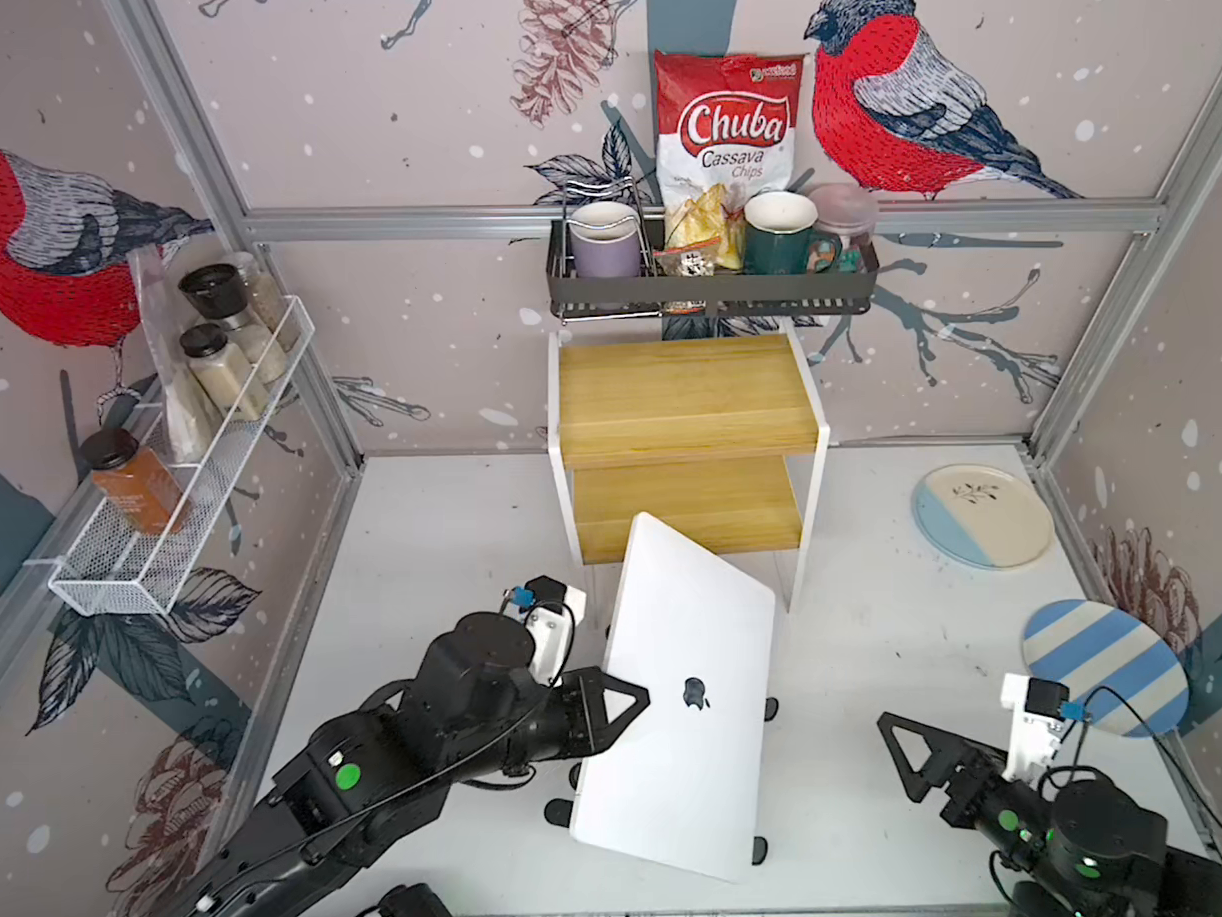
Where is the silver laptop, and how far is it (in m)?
(684, 782), 0.682 m
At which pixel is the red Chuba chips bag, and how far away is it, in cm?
(728, 129), 80.0 cm
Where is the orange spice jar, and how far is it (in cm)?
(133, 480), 66.8 cm
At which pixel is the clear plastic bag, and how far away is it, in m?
(157, 271), 0.744 m
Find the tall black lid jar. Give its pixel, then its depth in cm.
(217, 293), 78.9 cm
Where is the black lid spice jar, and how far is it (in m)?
(217, 364), 0.773 m
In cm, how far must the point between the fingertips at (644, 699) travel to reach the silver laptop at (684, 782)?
9.7
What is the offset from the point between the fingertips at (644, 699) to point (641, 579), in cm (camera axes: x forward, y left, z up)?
3.1, 0.3, 10.5
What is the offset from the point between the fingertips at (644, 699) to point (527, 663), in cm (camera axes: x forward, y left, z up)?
-16.6, 7.5, 6.7
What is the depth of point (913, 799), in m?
0.60
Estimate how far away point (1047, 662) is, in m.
0.96
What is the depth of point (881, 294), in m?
1.10
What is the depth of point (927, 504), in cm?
114.4
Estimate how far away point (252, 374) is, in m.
0.81
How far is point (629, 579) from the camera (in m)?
0.69
